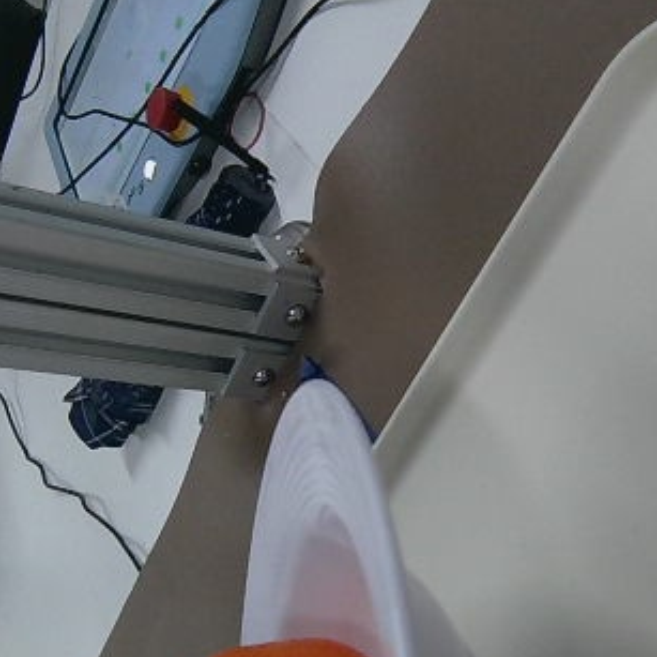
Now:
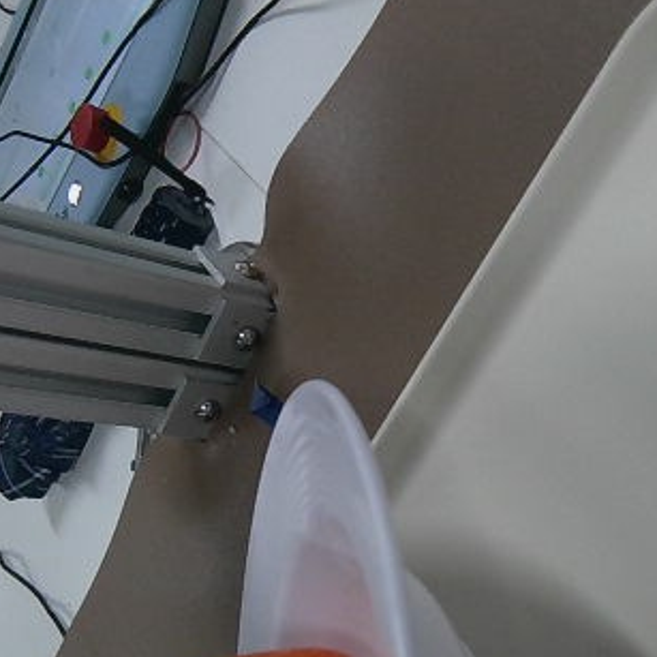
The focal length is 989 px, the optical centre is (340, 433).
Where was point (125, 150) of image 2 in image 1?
[195, 131]
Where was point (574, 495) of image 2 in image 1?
[558, 457]
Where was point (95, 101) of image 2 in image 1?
[168, 84]
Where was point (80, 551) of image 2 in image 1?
[154, 496]
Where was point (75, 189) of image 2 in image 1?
[151, 164]
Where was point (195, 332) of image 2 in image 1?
[251, 310]
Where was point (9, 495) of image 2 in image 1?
[91, 444]
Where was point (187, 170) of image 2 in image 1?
[251, 148]
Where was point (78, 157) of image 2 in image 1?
[152, 135]
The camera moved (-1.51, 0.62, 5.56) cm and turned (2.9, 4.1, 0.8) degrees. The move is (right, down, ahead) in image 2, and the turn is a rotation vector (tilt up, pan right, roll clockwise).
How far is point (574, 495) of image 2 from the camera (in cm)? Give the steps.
Match in image 1: (558, 457)
Lens distortion: small
Corrected for the turn = (558, 457) rotated by (-2.9, -4.1, -0.8) degrees = (486, 504)
Parallax in x = 486 - 574 = -88 px
Pixels from centre = 486 - 340 = 146 px
Depth = (focal length × move right - pixels from centre × move ahead) / parallax = (989 × (-1.51) - 146 × 5.56) / (-88) = (-1493.39 - 811.76) / (-88) = -2305.15 / (-88) = 26.2 cm
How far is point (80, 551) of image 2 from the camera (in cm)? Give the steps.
Match in image 1: (154, 496)
Lens distortion: small
Corrected for the turn = (154, 496) rotated by (-2.9, -4.1, -0.8) degrees = (80, 551)
Parallax in x = 80 - 80 = 0 px, too small to triangulate
Estimated depth ≈ 67.9 cm
